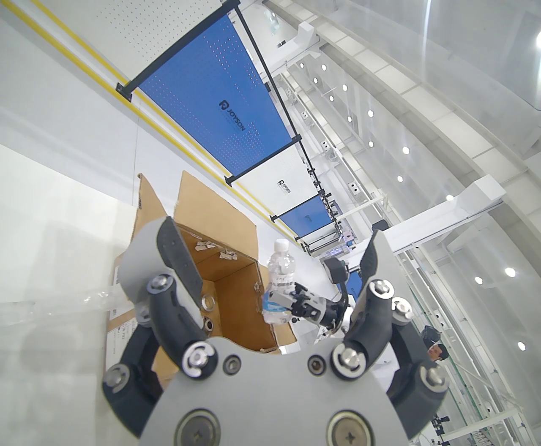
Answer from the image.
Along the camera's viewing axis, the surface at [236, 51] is 1.64 m out.
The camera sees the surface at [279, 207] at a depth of 3.76 m.
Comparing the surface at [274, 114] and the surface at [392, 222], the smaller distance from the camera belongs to the surface at [274, 114].
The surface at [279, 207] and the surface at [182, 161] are 2.05 m apart.
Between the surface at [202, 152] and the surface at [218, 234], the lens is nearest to the surface at [218, 234].
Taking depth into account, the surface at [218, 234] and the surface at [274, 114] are 2.14 m apart.
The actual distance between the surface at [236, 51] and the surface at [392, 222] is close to 8.13 m.
